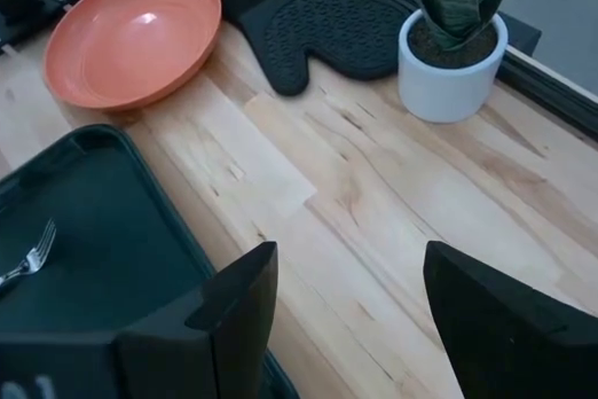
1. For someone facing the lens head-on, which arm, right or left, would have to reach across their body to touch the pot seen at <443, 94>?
right
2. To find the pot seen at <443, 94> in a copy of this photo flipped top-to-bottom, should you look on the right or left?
right
